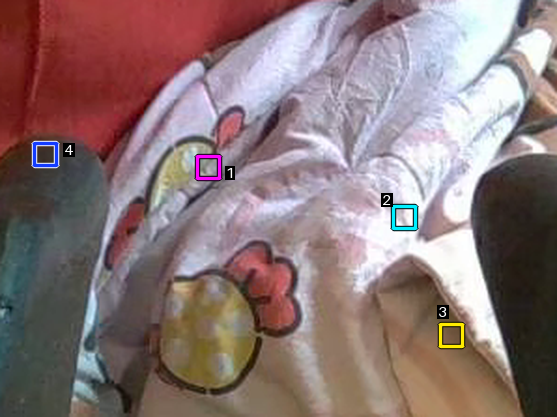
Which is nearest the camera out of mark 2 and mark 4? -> Mark 4.
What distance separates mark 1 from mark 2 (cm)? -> 12.4cm.
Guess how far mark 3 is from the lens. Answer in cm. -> 41.0cm.
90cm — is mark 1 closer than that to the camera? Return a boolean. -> True
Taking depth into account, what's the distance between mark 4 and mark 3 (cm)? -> 34.6cm.
